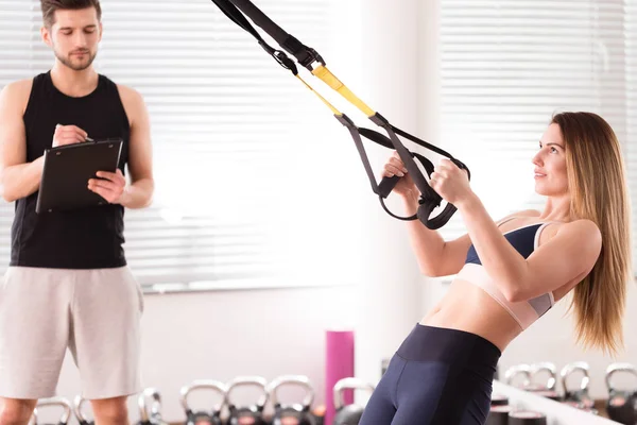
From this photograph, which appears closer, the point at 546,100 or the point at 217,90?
the point at 546,100

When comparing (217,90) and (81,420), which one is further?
(217,90)

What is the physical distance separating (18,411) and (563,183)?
1.71 meters

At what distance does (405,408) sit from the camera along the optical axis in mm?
1834

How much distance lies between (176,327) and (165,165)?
0.78 metres

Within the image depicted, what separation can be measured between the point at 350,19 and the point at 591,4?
1.51 m

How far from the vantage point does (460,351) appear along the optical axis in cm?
184

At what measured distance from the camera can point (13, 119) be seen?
2.59 meters

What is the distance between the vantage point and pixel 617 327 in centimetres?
202

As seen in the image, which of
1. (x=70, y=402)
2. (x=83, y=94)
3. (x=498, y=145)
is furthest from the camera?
(x=70, y=402)

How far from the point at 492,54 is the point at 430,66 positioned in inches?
18.1

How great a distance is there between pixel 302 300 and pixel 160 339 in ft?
2.34

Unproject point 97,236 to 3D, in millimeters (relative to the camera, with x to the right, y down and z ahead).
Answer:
(-679, 73, 2615)

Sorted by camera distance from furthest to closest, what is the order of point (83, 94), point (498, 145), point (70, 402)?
point (70, 402), point (498, 145), point (83, 94)

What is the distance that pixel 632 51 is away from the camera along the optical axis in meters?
2.69

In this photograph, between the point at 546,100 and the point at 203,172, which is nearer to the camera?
the point at 546,100

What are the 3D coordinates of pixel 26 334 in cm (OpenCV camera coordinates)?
(-87, 36, 254)

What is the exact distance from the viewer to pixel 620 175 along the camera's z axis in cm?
194

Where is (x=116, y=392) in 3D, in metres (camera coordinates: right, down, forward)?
(-0.61, 0.54, 2.57)

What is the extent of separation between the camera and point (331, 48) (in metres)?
4.30

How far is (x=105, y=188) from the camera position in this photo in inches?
98.8

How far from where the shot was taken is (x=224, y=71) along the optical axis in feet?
13.7

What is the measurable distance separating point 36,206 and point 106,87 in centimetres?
44
